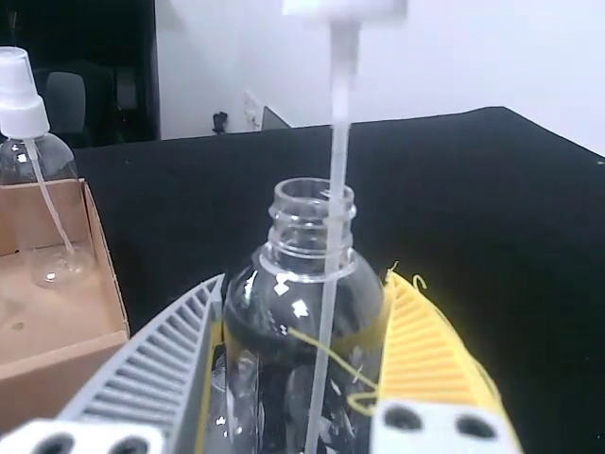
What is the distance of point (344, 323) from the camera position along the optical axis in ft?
0.343

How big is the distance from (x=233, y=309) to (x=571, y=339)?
30.8cm

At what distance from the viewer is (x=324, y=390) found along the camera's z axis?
10.9 cm

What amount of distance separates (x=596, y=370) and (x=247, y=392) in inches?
11.47

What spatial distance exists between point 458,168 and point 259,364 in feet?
1.624

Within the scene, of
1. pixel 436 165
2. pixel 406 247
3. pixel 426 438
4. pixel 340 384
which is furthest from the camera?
pixel 436 165

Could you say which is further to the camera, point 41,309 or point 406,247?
point 406,247

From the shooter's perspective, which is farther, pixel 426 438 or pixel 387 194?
pixel 387 194

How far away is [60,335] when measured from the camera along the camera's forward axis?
257 millimetres

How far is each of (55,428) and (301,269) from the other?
58 millimetres

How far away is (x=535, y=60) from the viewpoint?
2.303 ft

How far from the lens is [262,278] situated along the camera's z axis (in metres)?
0.109

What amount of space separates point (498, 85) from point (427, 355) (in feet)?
2.589

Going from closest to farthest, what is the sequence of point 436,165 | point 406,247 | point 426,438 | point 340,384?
point 426,438, point 340,384, point 406,247, point 436,165

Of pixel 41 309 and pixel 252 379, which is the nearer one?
pixel 252 379

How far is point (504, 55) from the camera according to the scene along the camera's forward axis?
738 mm

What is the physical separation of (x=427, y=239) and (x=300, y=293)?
318 millimetres

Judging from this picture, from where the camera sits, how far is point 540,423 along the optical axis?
0.255 meters

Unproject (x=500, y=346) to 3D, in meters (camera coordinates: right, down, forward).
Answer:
(0.146, 0.088, 0.302)

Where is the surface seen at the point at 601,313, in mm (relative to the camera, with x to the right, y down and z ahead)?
(248, 74, 344)

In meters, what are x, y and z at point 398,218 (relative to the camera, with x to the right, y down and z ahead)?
(0.105, -0.003, 0.424)

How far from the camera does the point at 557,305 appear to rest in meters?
0.346

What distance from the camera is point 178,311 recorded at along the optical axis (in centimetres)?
10.7
